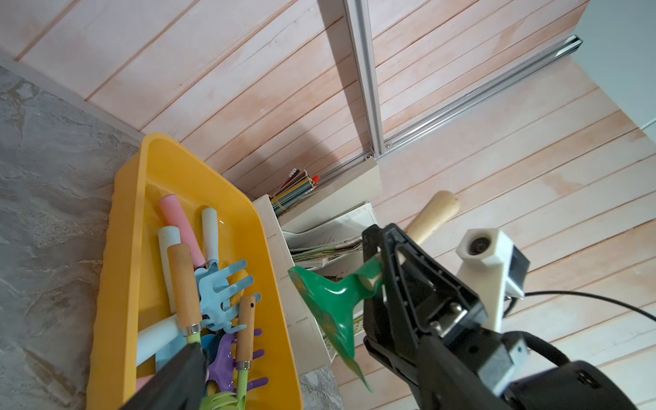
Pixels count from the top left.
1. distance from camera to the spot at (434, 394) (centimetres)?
8.4 centimetres
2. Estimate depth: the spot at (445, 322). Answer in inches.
6.5 inches
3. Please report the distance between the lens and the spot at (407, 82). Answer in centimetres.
60.4 centimetres
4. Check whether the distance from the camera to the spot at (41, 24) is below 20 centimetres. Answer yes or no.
No
